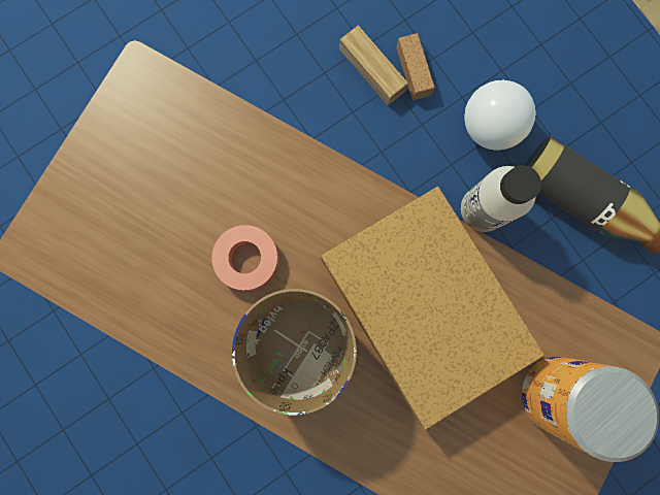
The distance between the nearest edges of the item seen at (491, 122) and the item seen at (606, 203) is 1.9 cm.
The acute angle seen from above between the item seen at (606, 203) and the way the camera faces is 60 degrees.
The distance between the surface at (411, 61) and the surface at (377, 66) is 3.5 cm.
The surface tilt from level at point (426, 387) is 0 degrees.
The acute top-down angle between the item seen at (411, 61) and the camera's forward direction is 19 degrees.
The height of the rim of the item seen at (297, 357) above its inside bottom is 9.3 cm.
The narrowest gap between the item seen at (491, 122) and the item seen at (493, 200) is 3.0 cm.
